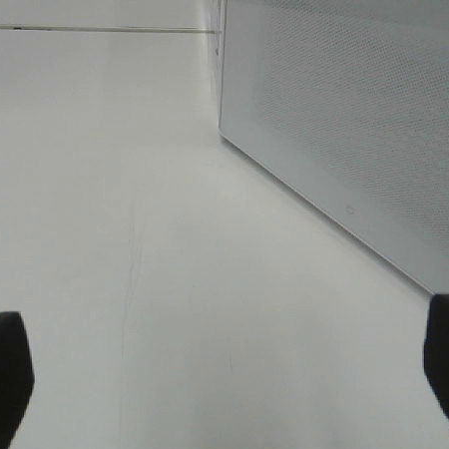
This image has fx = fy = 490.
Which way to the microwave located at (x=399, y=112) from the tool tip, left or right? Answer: right
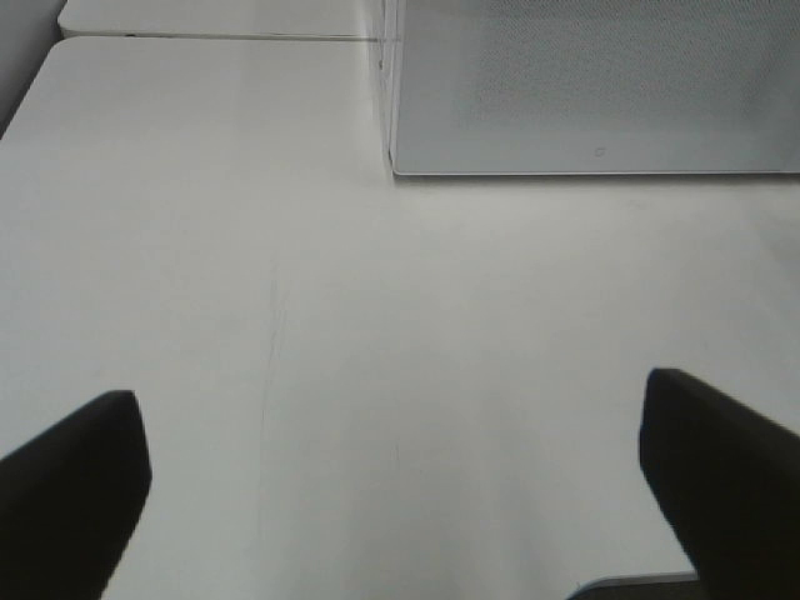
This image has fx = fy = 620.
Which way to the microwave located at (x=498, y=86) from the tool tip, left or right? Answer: right
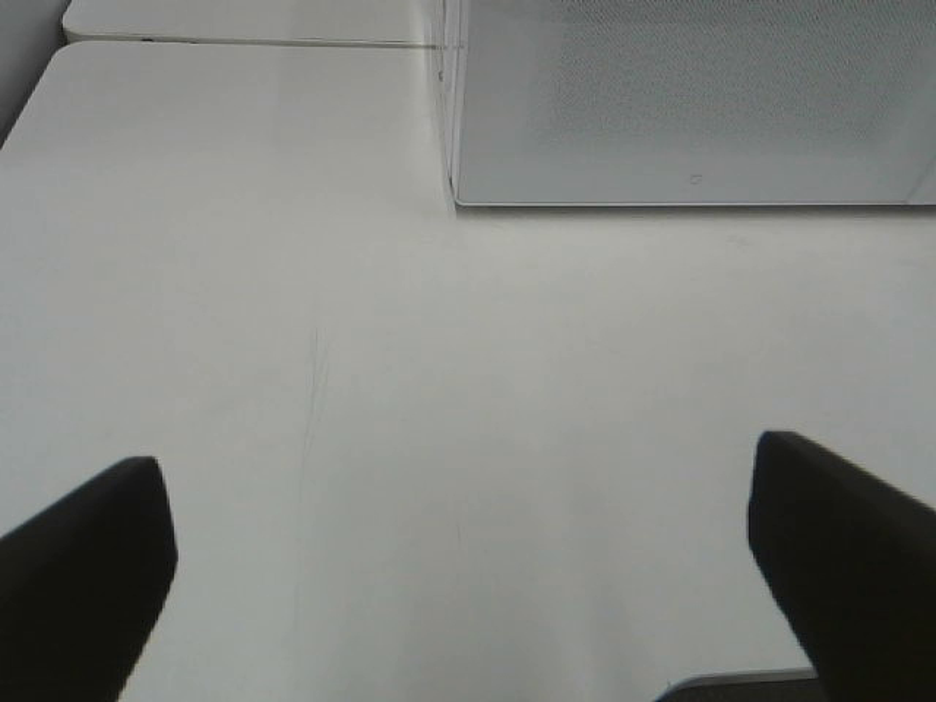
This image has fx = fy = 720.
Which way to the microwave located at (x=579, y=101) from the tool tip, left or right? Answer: right
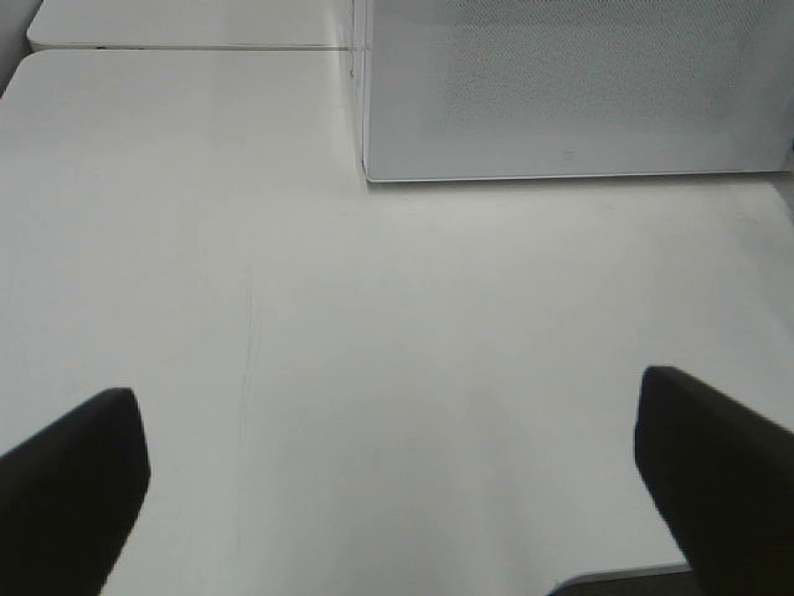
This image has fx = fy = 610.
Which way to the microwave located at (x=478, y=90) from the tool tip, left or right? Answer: right
